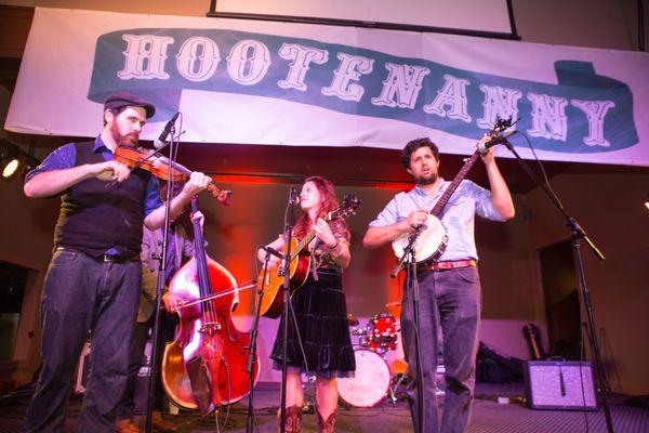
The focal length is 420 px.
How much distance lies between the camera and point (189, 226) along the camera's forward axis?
759cm

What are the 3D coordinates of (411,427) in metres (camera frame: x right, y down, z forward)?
(0.83, 2.01, 4.04)

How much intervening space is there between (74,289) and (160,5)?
3.97 metres

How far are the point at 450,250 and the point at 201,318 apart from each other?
6.34 ft

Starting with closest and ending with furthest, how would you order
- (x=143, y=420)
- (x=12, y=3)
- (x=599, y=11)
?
(x=143, y=420)
(x=12, y=3)
(x=599, y=11)

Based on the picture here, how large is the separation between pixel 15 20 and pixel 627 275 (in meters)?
8.21

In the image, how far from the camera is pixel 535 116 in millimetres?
4102

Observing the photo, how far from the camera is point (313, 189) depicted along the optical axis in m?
3.40

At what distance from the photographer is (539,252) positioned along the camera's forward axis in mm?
8016

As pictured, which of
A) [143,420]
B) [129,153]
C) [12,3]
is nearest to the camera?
[129,153]

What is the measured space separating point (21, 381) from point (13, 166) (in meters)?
2.85

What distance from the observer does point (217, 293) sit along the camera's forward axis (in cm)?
340

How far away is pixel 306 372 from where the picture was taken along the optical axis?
9.37 feet

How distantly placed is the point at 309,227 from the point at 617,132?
10.6ft

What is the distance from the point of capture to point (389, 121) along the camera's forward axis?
155 inches

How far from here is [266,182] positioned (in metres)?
7.75

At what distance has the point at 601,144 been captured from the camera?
4102 millimetres

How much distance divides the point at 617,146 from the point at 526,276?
4.39 m

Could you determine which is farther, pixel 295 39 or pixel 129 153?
pixel 295 39

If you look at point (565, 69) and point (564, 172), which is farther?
point (564, 172)

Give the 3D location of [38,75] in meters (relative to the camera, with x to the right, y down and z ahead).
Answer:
(-2.53, -1.25, 3.73)

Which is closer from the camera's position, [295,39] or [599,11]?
[295,39]

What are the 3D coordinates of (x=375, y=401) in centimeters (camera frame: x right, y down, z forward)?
(60, 215, 493)
